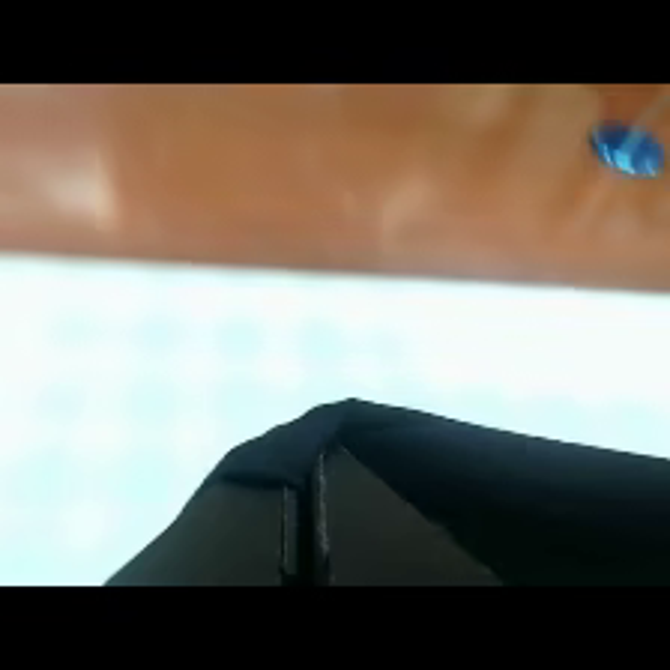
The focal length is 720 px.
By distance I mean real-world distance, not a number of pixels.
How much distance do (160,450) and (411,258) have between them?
0.331 m

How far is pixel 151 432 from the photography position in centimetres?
60.0

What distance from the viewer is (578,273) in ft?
2.570

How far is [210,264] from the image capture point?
27.96 inches

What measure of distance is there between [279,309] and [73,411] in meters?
0.216

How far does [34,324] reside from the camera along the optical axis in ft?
2.113

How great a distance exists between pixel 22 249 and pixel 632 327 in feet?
2.010

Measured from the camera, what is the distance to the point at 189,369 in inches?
25.51

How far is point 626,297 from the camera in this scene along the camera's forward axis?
77.5cm

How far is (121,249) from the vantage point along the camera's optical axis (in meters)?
0.681

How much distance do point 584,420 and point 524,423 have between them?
6.2 cm

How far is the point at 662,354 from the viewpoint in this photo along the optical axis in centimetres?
73.7

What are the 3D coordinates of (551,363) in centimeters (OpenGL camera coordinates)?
(23.7, -1.6, -71.1)

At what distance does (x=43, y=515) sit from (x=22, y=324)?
0.610ft

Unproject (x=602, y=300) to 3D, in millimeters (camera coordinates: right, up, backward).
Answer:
(310, 50, -769)

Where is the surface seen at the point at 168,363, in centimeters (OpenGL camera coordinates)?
(-12.9, -1.5, -64.6)

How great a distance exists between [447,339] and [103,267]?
343mm

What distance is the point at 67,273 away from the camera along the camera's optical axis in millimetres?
683
